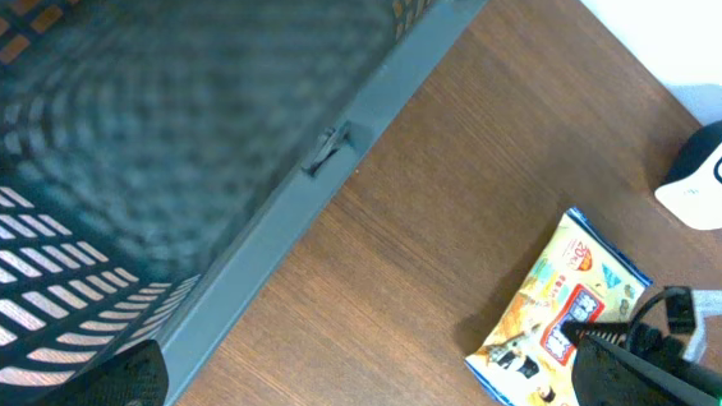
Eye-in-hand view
Looking through the camera, the spot at (139, 368) is about 8.5cm away.
Looking through the camera, the spot at (523, 218) is about 48.0cm away.
Looking through the camera, the spot at (234, 358) is about 40.0cm away.
